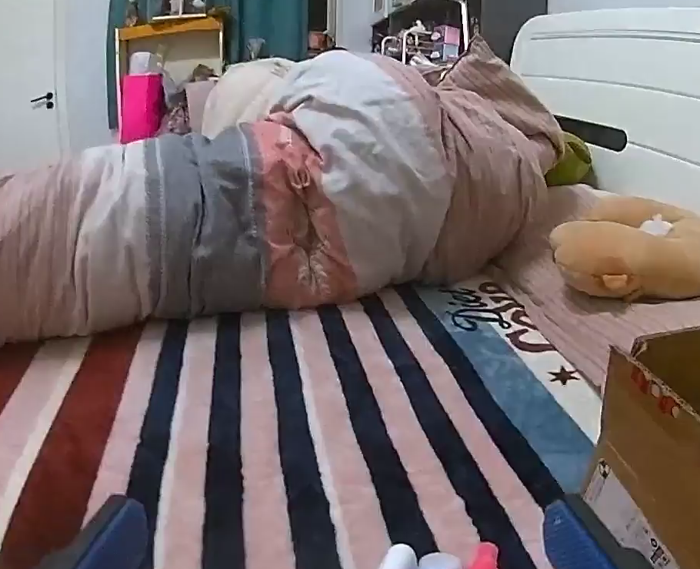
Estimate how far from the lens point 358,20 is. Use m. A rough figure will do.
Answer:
Approximately 2.74 meters.
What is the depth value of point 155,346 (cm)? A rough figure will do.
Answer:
Approximately 56 centimeters.
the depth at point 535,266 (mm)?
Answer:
Approximately 695 millimeters.
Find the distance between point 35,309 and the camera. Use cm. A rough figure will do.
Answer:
Approximately 50 centimeters.
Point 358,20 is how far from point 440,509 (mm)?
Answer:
Approximately 3069 millimeters.
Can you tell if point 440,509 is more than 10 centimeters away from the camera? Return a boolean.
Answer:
True
